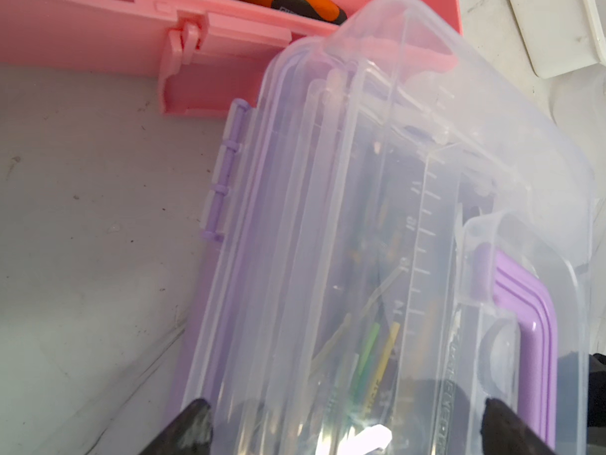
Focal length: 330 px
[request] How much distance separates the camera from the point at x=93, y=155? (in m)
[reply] 0.170
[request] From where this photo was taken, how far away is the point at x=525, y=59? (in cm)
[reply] 35.6
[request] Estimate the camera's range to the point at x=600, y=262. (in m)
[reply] 0.420
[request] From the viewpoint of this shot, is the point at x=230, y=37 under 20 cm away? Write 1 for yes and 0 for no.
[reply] 1
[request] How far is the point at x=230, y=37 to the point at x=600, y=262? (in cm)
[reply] 54.9
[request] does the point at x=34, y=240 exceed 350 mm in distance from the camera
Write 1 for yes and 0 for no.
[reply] 0
